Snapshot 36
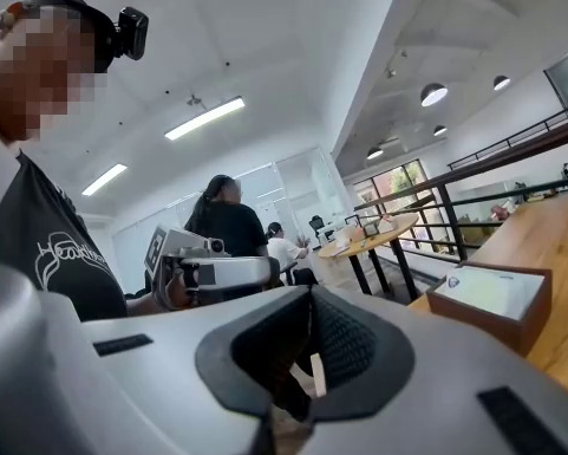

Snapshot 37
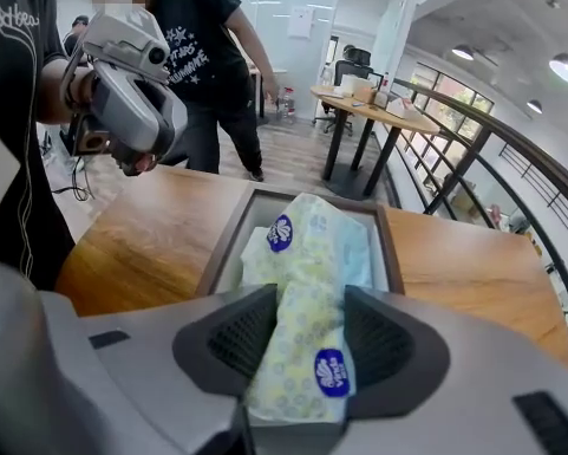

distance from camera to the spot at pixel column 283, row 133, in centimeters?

roughly 239 cm

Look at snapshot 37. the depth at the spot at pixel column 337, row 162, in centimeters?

roughly 199 cm

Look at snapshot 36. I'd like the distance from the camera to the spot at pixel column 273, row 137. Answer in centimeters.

roughly 355 cm

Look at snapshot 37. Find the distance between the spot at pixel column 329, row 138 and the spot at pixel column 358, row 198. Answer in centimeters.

roughly 137 cm

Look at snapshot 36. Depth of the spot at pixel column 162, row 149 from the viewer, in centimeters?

roughly 353 cm

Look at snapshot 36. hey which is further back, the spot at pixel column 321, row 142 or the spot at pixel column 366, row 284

the spot at pixel column 321, row 142

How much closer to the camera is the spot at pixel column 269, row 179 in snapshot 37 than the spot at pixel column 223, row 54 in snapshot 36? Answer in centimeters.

37 cm

